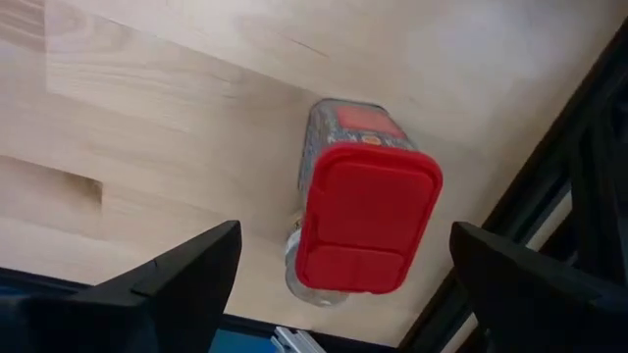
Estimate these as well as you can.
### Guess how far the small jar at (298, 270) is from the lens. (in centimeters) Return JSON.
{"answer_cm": 12.8}

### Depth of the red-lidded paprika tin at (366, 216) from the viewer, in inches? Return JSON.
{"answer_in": 4.6}

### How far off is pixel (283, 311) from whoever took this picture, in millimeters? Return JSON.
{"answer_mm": 252}

